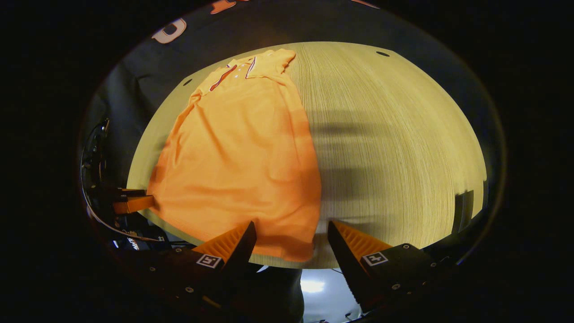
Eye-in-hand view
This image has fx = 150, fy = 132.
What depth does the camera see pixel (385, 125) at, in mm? 156mm
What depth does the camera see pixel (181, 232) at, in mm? 150mm
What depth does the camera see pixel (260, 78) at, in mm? 248mm
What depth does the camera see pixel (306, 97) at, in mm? 202mm
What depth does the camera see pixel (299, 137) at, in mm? 171mm
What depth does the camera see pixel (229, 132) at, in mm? 197mm
